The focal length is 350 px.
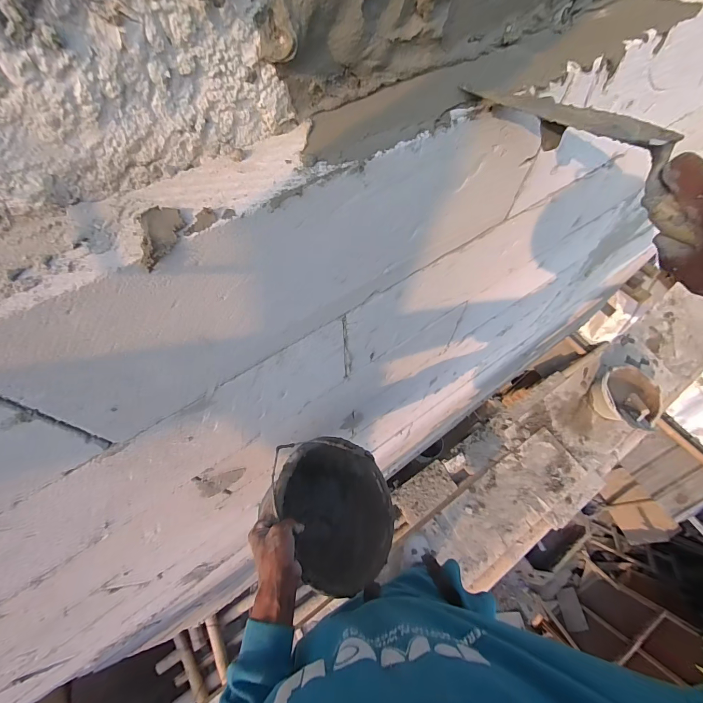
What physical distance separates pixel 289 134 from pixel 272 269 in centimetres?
11.7

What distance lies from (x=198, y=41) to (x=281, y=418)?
18.90 inches

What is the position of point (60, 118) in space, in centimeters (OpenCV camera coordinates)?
(-18.8, -15.0, 22.5)

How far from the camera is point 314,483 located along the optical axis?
2.271 ft

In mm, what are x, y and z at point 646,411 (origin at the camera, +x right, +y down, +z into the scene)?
(1118, 229, 1314)

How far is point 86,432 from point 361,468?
0.468m

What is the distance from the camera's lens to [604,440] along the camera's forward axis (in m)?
1.440

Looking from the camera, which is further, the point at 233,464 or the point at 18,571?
the point at 233,464

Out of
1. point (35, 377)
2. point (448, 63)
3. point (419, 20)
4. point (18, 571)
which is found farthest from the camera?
point (18, 571)

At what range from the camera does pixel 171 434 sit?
422 millimetres

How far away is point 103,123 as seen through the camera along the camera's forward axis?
0.238 metres

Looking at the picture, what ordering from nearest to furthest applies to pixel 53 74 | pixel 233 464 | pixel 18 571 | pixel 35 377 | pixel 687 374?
1. pixel 53 74
2. pixel 35 377
3. pixel 18 571
4. pixel 233 464
5. pixel 687 374

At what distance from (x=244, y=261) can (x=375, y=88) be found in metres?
0.208

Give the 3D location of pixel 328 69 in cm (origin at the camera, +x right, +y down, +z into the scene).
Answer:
(-2.0, -23.8, 29.4)

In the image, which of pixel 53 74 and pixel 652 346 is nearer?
pixel 53 74

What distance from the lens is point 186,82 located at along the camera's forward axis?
25.2cm

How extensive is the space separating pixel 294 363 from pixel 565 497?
1355 mm

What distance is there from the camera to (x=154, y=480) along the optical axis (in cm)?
48.0

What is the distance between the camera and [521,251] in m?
0.686

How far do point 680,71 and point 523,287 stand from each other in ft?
1.493

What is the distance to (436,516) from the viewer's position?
1.318 meters

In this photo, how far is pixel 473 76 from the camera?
347mm

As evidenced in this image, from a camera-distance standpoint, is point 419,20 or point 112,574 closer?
point 419,20
